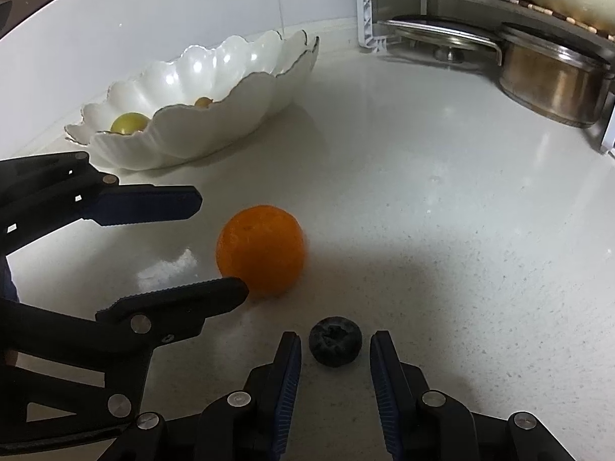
**Question:** Before the grasp: does the blueberry seen at (335,340) fit within a 0.4 inches grip aperture? Answer yes or no.
**Answer:** No

**Question:** How far away from the viewer does the tangerine seen at (260,250) sit? Roughly is fine.
**Answer:** 5 inches

**Question:** Which is closest to the camera between the blueberry seen at (335,340) and the bowl seen at (210,122)?
**Answer:** The blueberry

